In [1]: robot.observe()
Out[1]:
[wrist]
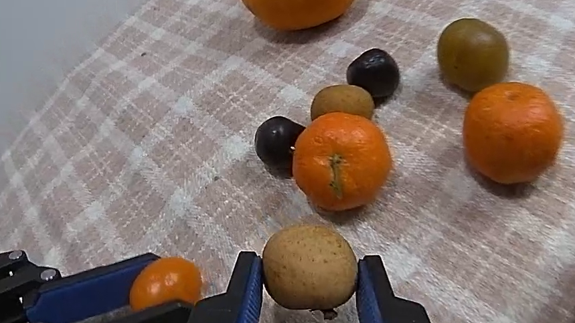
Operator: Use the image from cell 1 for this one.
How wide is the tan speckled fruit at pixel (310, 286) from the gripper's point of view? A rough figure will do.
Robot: 3 cm.
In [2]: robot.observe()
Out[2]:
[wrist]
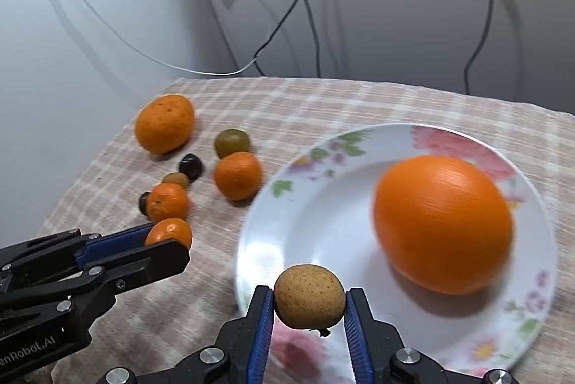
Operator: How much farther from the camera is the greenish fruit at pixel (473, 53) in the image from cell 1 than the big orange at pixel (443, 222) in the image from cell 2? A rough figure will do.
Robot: 4 cm.
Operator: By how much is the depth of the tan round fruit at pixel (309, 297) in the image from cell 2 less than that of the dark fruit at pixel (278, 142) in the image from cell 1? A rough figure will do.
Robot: 6 cm.
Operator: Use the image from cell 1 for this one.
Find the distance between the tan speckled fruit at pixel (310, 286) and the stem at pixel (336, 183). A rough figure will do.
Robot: 4 cm.
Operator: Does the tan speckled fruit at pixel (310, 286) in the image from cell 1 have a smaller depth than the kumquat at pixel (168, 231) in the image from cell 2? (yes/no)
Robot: Yes.
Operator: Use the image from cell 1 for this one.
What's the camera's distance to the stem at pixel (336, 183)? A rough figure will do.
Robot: 14 cm.
